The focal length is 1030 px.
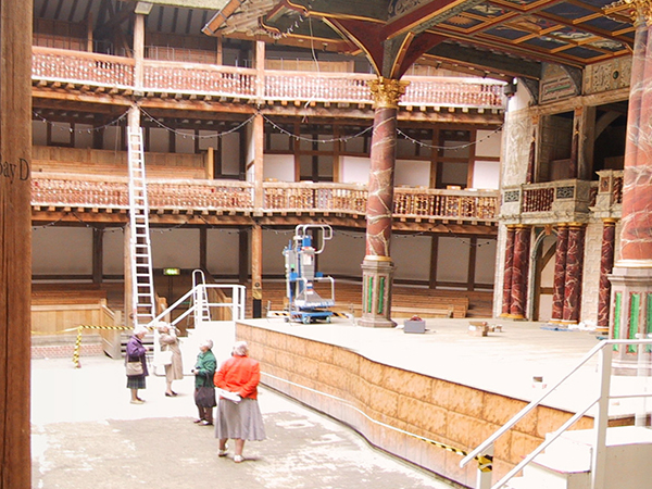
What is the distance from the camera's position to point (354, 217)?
80.3 ft

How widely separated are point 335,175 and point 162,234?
495 centimetres

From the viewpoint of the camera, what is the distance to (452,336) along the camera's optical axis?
15.4 metres

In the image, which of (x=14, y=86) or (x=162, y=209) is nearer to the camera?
(x=14, y=86)

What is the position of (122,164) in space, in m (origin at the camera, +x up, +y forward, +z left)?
(2.08, 26.37, 5.34)

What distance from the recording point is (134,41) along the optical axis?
940 inches

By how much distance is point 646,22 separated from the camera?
39.0 ft

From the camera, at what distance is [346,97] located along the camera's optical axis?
2470 centimetres

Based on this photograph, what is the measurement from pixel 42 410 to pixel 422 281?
16.5 meters

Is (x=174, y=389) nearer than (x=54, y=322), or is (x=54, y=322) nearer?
(x=174, y=389)

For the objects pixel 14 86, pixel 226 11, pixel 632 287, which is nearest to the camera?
pixel 14 86

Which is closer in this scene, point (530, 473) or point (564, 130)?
point (530, 473)

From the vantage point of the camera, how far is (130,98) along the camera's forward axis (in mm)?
22639

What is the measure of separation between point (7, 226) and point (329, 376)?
422 inches

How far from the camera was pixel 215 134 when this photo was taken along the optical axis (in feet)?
88.1

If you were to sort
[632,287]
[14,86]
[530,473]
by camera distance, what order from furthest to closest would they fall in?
[632,287]
[530,473]
[14,86]

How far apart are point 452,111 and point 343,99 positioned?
255 centimetres

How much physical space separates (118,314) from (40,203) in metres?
3.29

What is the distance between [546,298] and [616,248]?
420 cm

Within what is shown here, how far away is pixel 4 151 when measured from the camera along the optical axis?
2828 millimetres

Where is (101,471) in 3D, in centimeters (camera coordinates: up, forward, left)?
(-219, 977, 218)

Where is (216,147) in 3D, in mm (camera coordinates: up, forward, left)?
(2666, 27961, 3033)

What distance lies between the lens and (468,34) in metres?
17.3
